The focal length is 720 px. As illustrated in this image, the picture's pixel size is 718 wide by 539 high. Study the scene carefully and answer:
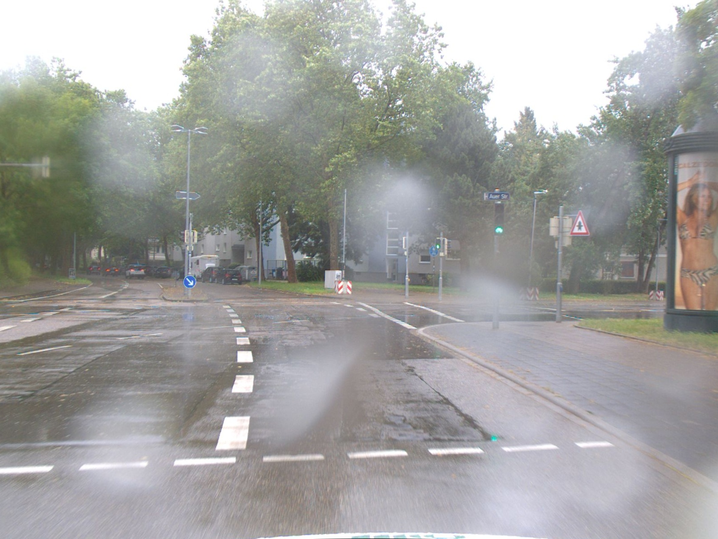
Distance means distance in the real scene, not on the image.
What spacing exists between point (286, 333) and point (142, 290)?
20.3 metres

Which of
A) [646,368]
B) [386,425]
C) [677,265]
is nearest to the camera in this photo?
[386,425]

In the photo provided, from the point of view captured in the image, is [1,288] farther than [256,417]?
Yes

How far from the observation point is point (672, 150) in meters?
16.7

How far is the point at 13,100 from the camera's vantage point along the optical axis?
43613 mm

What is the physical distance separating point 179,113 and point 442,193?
16939 mm

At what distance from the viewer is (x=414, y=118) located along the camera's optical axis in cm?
4450

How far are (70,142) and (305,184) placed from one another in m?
14.4

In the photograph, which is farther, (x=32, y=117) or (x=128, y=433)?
(x=32, y=117)

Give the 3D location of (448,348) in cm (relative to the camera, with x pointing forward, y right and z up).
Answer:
(1424, 177, -148)

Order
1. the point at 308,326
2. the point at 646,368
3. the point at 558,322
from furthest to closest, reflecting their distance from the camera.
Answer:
the point at 558,322 → the point at 308,326 → the point at 646,368

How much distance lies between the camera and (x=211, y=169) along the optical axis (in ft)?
154

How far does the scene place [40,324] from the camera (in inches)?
759

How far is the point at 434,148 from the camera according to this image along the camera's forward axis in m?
47.8

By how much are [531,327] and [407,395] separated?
1048 cm

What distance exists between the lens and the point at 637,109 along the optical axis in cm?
5098

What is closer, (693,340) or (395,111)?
(693,340)

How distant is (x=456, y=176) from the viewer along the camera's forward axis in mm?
42528

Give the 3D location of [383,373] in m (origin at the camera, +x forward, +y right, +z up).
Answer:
(10.73, 0.37, -1.47)

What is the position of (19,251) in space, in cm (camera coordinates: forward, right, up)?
(4225, -1964, 101)

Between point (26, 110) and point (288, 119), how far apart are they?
53.7 feet

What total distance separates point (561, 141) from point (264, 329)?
44826 mm

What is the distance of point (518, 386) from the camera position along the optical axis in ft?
31.8
